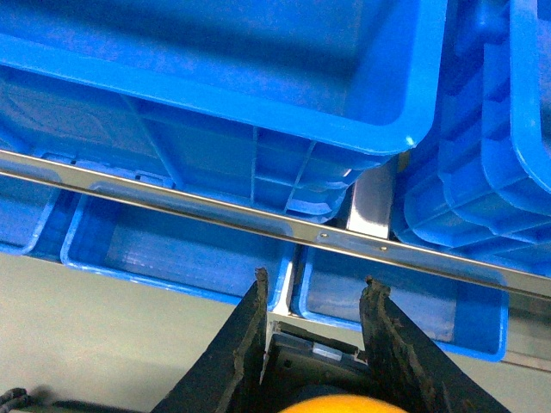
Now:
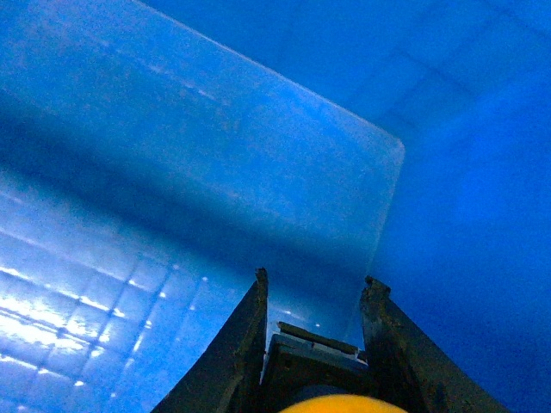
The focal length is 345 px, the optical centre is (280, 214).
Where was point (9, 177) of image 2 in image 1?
[108, 32]
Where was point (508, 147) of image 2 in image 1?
out of view
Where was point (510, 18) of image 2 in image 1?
out of view
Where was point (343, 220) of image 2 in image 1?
[326, 27]
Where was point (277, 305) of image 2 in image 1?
[290, 80]
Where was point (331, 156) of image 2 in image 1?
out of view
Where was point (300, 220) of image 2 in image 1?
[295, 31]
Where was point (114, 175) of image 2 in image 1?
[169, 22]
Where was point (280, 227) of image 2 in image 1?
[282, 37]
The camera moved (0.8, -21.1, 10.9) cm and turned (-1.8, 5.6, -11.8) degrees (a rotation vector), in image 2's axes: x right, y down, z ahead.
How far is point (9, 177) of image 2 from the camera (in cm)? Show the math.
Same point in image 1: (108, 32)
Lens distortion: small
With the camera's turn undone = (108, 32) rotated by (1.8, -5.6, 11.8) degrees = (106, -29)
Disparity in y = -29 - 177 = -206 px
Pixels from centre = -29 - 214 = -243 px
Depth = (focal length * move down - pixels from centre * move ahead) / disparity = (345 * (-21.1) - (-243) * 10.9) / (-206) = (-7279.5 - (-2648.7)) / (-206) = -4630.8 / (-206) = 22.5 cm
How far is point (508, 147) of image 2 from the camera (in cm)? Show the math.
Same point in image 1: out of view, so can't triangulate
Depth by eye: about 18.0 cm
